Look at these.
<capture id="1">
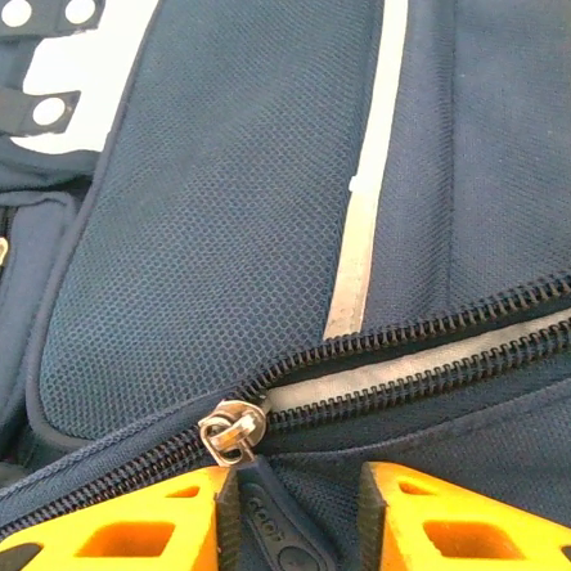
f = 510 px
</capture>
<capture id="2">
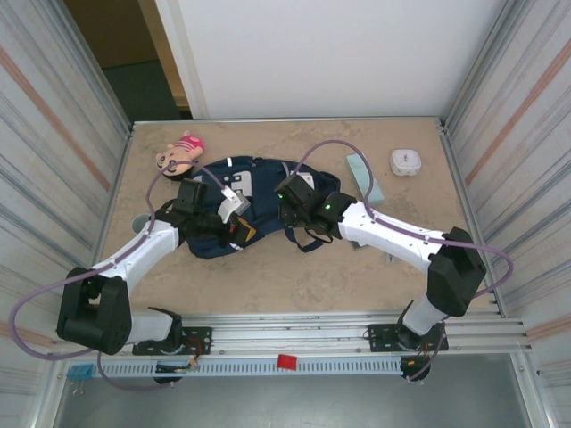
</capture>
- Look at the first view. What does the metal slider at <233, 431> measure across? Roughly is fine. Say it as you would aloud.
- One centimetre.
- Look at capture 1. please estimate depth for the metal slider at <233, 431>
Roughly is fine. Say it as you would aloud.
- Nine centimetres.
